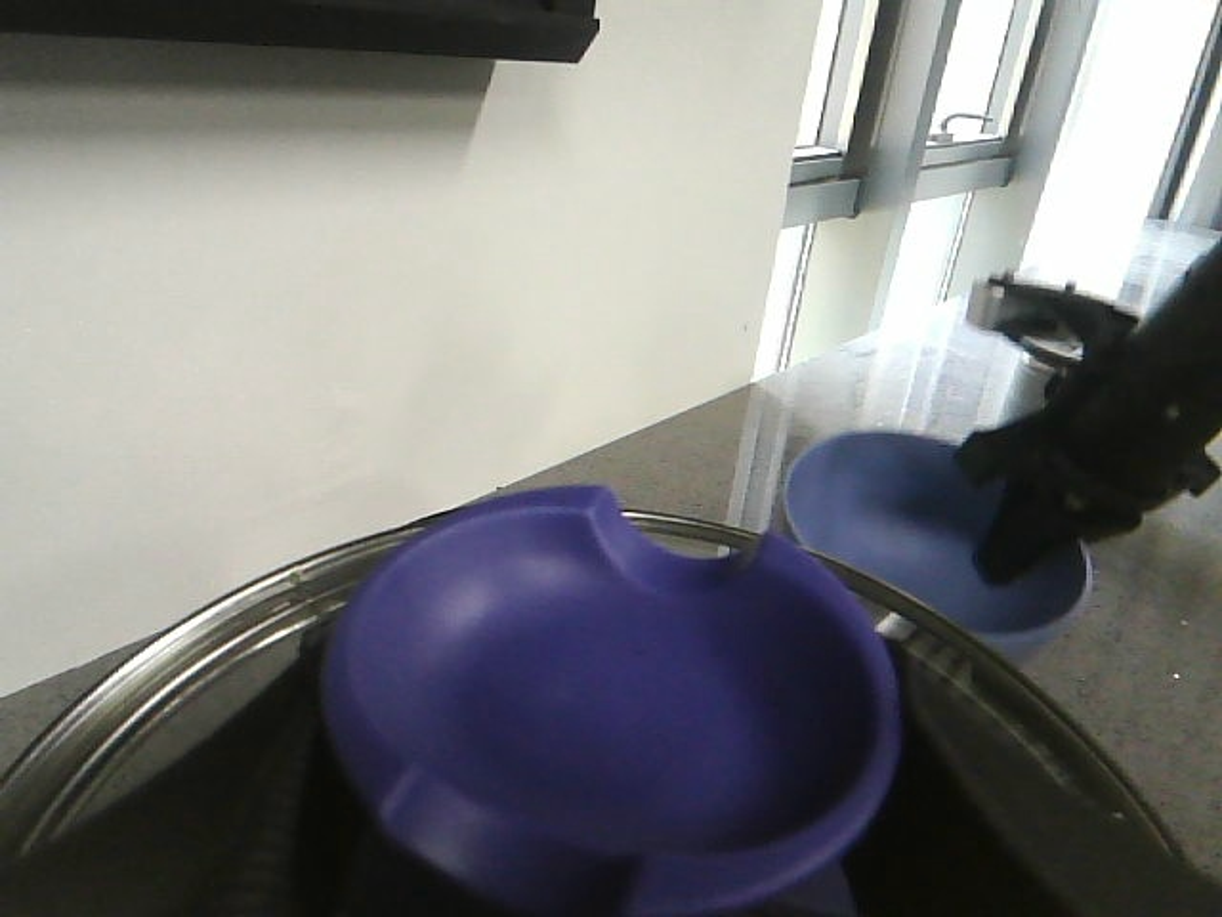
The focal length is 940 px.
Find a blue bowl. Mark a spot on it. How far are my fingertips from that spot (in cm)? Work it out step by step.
Where the fingertips would meet: pixel (608, 687), depth ≈ 11.6 cm
Blue bowl: pixel (596, 721), depth ≈ 10.3 cm
Forward = object depth − fingertip depth = 10.3 − 11.6 = -1.3 cm
Right of the fingertips ≈ -0.1 cm
Down from the fingertips ≈ 0.0 cm
Straight-line distance = √(forward² + right² + down²) = √((-1.3)² + (-0.1)² + 0.0²) = 1.3 cm
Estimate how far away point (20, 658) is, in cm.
43.9
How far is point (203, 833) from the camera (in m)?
0.079
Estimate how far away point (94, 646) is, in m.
0.467
